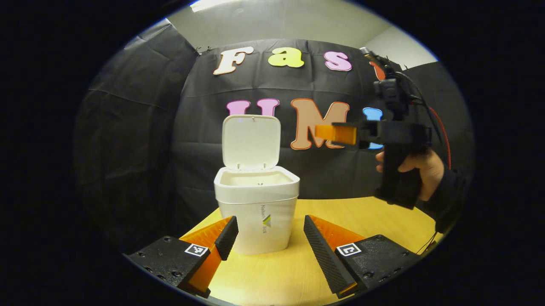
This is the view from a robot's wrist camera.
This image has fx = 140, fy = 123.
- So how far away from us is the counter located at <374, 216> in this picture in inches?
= 17.0
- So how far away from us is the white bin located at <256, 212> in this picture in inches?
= 10.8
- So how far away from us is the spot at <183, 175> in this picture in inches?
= 31.7
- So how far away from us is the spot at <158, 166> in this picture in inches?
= 24.4
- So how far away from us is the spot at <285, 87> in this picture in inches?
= 25.9
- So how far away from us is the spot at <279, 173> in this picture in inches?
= 17.7
